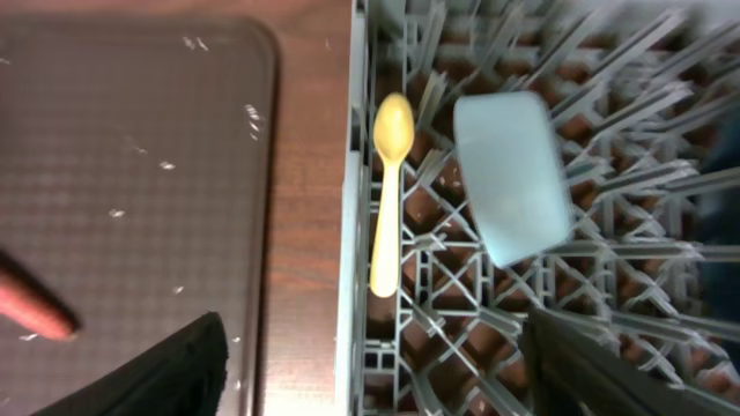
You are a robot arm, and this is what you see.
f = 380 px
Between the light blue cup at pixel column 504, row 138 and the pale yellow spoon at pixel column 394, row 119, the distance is 10.6 cm.
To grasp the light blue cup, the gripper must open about 5.7 cm.
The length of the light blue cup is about 10.2 cm.
